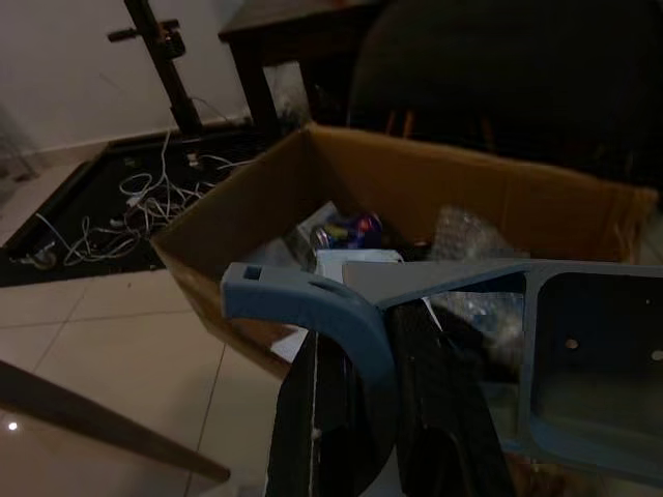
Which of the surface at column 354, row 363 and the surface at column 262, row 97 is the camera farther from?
The surface at column 262, row 97.

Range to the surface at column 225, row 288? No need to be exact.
About 8cm.

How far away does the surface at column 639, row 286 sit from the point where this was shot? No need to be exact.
About 10cm.

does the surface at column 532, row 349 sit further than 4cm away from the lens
Yep.

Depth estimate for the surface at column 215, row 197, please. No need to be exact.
About 58cm.

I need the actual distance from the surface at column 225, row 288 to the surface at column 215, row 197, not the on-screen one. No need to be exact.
About 53cm.

